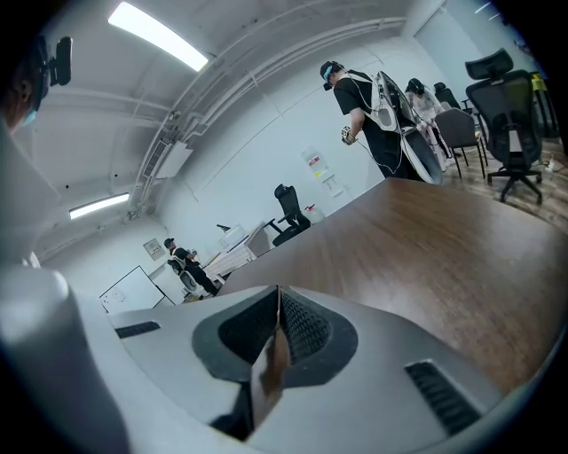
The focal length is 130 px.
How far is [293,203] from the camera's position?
6.221 feet

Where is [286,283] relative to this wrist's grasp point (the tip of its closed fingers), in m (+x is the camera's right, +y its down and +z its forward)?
(0.027, 0.167, 0.344)

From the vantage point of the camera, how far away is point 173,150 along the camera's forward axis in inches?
72.42

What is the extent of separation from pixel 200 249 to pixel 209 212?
1212mm

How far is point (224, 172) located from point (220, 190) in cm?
38.5

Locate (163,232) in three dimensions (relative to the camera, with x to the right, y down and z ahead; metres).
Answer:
(-3.471, 0.336, 3.239)

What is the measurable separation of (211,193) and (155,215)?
96.33 inches

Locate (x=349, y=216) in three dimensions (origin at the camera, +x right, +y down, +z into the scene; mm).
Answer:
(299, -21, 546)

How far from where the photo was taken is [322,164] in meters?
2.009

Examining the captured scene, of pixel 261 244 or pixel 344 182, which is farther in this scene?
pixel 261 244

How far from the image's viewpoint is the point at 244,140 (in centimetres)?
223.7

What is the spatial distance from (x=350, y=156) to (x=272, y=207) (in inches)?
66.19

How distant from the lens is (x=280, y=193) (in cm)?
198.9

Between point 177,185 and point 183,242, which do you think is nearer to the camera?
point 177,185

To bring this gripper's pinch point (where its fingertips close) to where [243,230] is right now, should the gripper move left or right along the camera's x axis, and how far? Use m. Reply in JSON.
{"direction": "left", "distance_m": 0.546}

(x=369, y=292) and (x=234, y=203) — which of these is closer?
(x=369, y=292)

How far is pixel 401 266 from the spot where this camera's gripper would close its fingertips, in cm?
29.2

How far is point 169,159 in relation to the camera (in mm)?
1931

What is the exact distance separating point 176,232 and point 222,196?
6.735 feet

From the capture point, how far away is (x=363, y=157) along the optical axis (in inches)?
77.29

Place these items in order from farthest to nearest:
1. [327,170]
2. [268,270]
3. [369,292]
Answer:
[327,170] > [268,270] > [369,292]

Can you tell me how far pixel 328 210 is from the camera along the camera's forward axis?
2.395 metres

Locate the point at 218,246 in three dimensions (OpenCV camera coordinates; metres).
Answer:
(-1.539, 0.635, 3.137)

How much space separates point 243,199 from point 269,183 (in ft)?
2.045

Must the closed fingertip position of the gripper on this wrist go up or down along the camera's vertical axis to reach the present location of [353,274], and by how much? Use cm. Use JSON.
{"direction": "down", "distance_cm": 8.0}

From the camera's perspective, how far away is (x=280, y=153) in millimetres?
2215

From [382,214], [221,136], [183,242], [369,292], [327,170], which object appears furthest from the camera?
[183,242]
